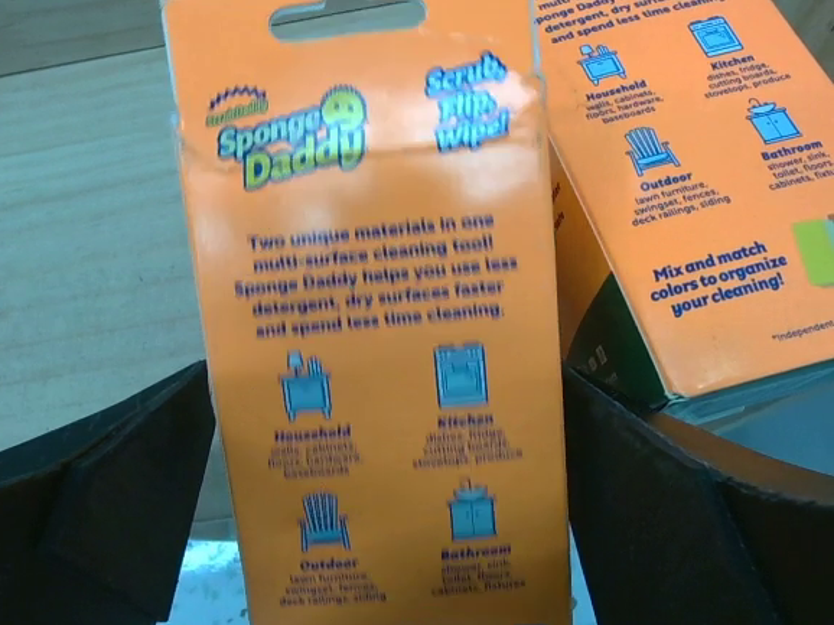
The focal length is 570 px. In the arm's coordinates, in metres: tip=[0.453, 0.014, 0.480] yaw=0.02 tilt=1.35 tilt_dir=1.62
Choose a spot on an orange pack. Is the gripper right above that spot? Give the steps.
Orange pack: pixel (364, 163)
Spot straight below the gripper: (378, 374)
Error right in the image: about 0.004 m
Error up in the image: about 0.016 m
Image right, in the arm's axes = (cos(yaw), sin(yaw)) = (cos(0.02), sin(0.02)) = (1.000, 0.020)
Image up, in the arm's axes = (-sin(yaw), cos(yaw)) = (-0.020, 1.000)
Move = error right * image right + error up * image up = 0.004 * (1.000, 0.020) + 0.016 * (-0.020, 1.000) = (0.004, 0.016) m
New position = tip + move = (0.453, 0.014) + (0.004, 0.016) = (0.457, 0.030) m
Length of the move = sqrt(0.004^2 + 0.016^2) = 0.016 m
Lined up (within 0.02 m)? 0.016 < 0.02, so yes
